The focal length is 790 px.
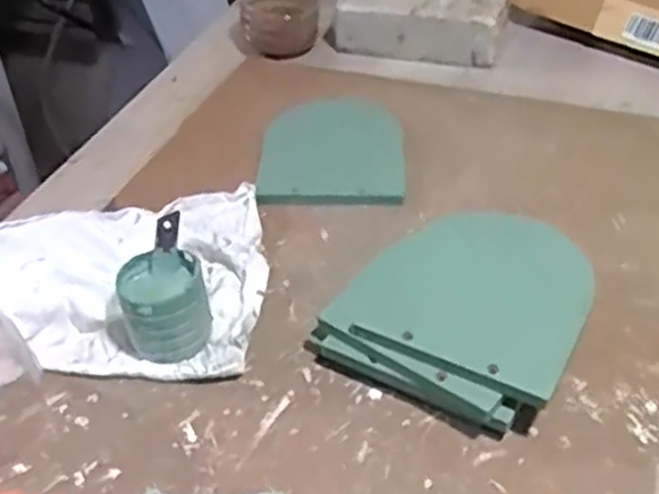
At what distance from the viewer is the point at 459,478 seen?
526 mm

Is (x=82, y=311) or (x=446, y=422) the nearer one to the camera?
(x=446, y=422)

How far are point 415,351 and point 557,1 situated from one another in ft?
2.189

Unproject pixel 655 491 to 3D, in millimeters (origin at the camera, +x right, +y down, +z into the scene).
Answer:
(212, 159, 509)

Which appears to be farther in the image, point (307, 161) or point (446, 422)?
point (307, 161)

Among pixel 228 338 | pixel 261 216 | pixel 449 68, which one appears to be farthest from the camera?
pixel 449 68

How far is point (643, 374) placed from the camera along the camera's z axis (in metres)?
0.582

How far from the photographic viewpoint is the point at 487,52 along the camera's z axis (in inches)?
37.49

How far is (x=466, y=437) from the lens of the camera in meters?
0.549

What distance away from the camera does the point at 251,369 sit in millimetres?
602

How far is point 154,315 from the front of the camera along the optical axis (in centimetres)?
58.1

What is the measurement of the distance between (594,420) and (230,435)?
25.8 cm

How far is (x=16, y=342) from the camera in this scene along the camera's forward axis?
618 millimetres

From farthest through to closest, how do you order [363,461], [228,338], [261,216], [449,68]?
[449,68], [261,216], [228,338], [363,461]

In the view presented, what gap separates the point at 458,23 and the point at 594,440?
58.0cm

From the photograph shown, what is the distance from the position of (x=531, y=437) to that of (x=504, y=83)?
1.796 feet

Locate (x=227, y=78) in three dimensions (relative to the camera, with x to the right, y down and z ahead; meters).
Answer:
(-0.126, -0.208, 0.978)

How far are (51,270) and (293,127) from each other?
0.268m

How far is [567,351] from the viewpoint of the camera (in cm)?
54.9

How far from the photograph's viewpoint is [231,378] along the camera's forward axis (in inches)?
23.40

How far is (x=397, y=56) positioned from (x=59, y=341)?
1.929 ft

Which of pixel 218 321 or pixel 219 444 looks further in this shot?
pixel 218 321

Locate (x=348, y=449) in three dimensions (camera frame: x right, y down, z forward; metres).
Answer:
(0.013, 0.140, 0.545)
